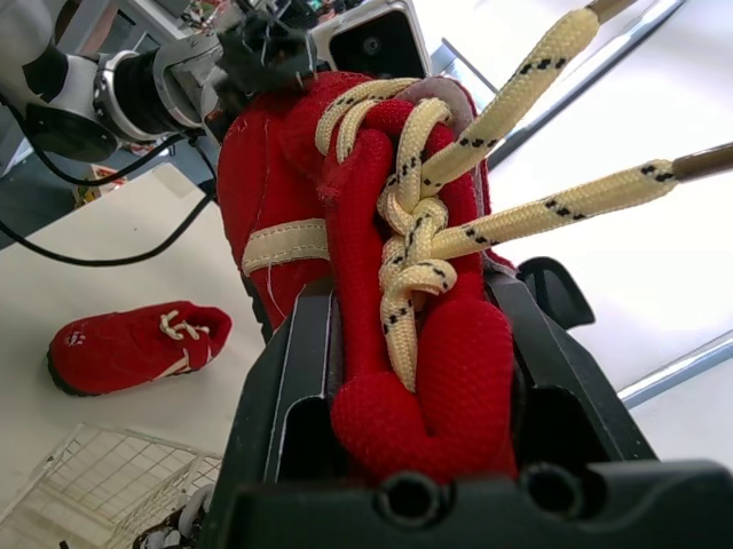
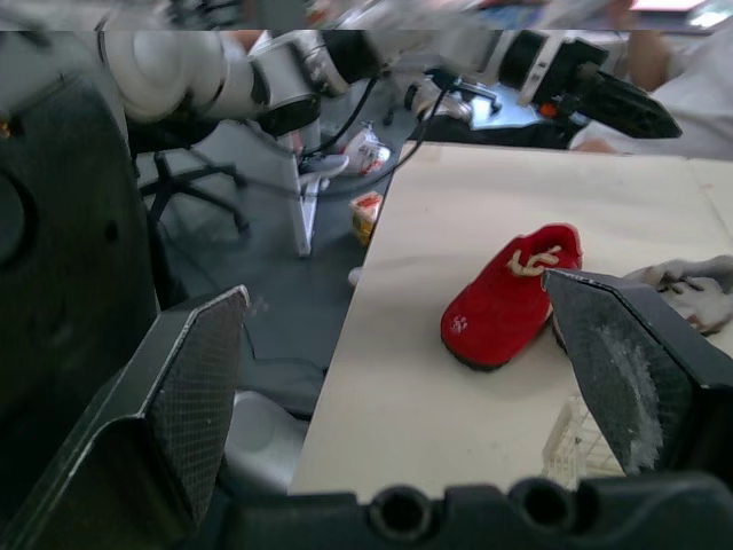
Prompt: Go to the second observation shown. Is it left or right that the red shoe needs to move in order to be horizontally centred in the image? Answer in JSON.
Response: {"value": "left"}

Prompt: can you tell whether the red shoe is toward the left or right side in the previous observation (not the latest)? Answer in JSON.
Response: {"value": "left"}

